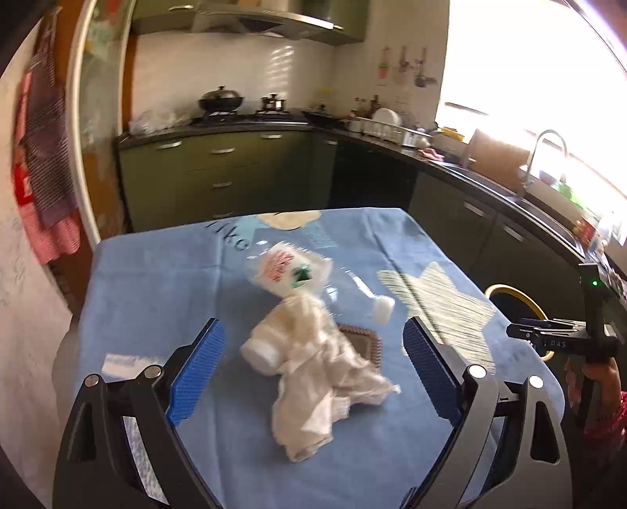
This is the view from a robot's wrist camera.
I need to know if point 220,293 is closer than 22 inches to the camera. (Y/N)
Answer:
Y.
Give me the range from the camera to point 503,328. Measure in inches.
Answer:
The distance from the camera to point 503,328 is 10.8 inches.
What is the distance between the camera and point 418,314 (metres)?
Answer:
Seen from the camera, point 418,314 lies at a depth of 0.292 metres.
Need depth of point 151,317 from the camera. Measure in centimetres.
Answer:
The estimated depth of point 151,317 from the camera is 23.1 centimetres.
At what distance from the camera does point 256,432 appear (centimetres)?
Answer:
Along the camera's viewing axis, point 256,432 is 15.9 centimetres out.
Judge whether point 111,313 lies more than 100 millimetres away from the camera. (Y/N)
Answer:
Y.
